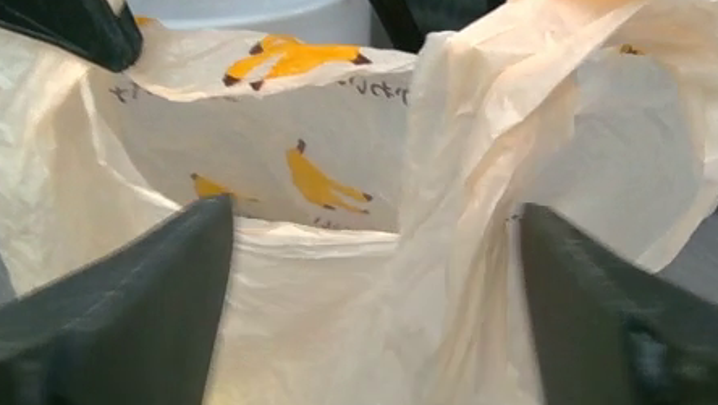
Is the gap between the fingertips and the bag at pixel (x=382, y=151) smaller than 4 inches? True or false?
false
